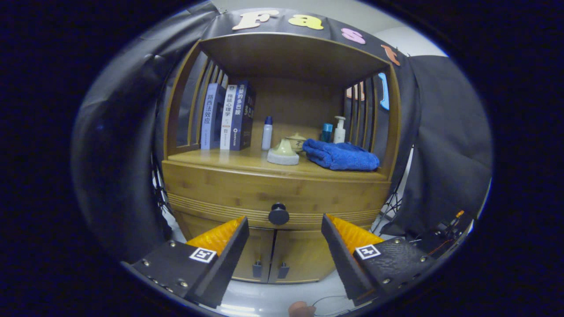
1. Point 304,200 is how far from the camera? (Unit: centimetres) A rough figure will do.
about 28 centimetres
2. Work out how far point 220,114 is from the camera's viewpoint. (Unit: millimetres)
about 422 millimetres
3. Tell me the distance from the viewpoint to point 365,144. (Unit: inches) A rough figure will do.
about 16 inches
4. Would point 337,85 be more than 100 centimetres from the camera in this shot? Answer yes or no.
no
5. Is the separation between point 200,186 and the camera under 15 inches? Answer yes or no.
yes
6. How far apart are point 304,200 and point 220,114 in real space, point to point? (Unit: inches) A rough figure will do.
about 16 inches
